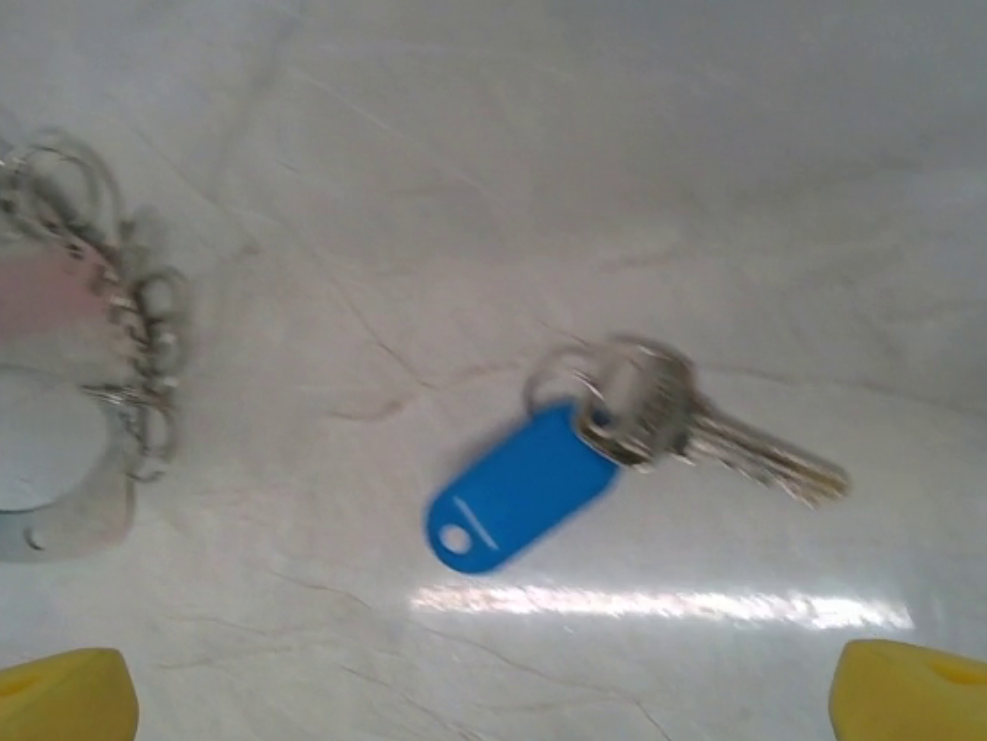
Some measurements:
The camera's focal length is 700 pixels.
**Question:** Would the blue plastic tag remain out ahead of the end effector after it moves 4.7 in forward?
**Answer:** no

